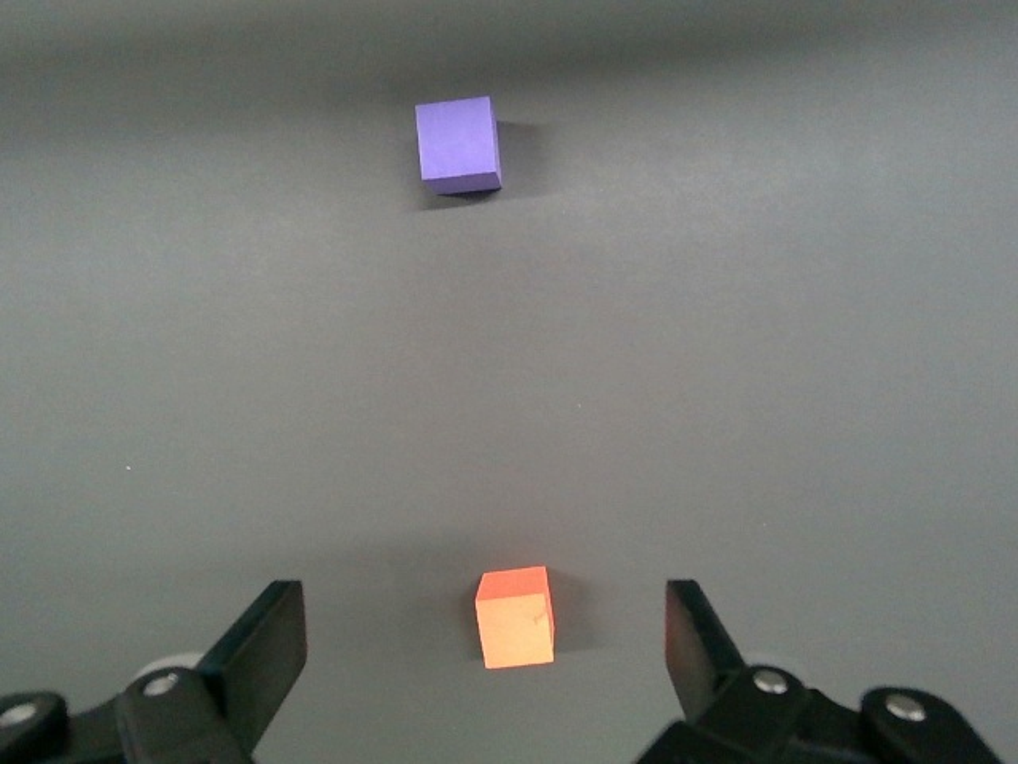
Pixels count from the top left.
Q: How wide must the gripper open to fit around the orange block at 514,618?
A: Just about 6.4 centimetres.
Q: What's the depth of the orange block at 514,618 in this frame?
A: Somewhere near 52.1 centimetres.
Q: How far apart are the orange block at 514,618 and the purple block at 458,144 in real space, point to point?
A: Somewhere around 39.4 centimetres.
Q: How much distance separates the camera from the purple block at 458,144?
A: The purple block at 458,144 sits about 48.9 centimetres away.
